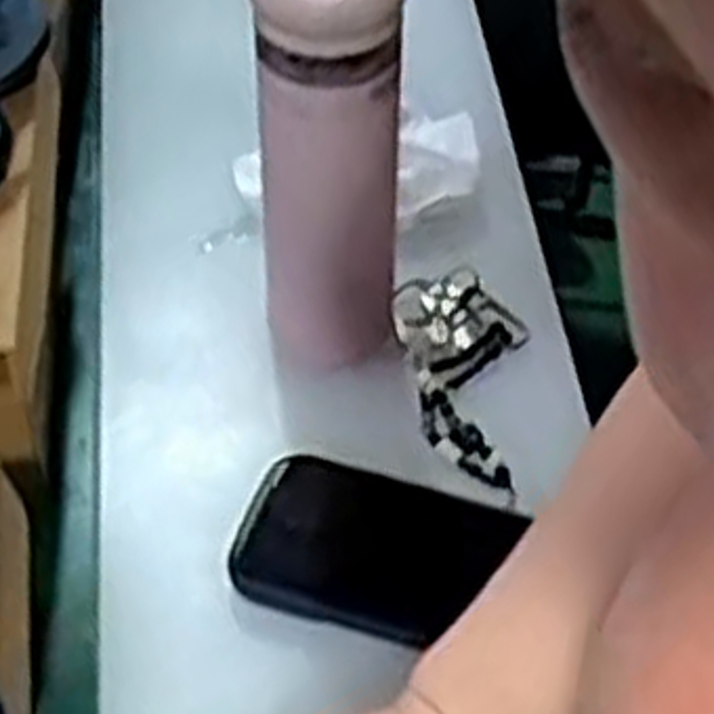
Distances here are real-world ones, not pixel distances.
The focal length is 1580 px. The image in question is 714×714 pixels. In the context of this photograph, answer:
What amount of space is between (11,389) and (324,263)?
15.6 cm

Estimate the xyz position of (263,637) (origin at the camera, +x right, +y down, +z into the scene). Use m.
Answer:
(-0.041, 0.123, 0.693)

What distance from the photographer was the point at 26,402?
2.411 feet

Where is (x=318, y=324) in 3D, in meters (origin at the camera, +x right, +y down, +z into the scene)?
(-0.019, -0.016, 0.766)

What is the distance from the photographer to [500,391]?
789 mm

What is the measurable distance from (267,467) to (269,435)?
1.26 inches

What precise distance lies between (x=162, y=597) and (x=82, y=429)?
175mm

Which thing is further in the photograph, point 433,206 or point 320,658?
point 433,206

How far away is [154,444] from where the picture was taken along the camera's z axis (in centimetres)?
77.2

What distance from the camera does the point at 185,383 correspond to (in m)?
0.819

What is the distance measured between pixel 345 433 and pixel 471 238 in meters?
0.153

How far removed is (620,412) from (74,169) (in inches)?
21.04

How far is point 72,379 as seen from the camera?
877mm

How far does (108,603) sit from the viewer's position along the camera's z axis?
0.698 m

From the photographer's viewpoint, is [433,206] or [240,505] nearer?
[240,505]

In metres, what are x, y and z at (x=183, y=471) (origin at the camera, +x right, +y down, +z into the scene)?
(-0.083, 0.055, 0.763)

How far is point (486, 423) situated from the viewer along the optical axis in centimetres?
77.4

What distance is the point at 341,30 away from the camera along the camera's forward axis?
65.9 centimetres

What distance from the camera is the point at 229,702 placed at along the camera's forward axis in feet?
2.193

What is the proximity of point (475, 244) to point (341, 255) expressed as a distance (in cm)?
11.8
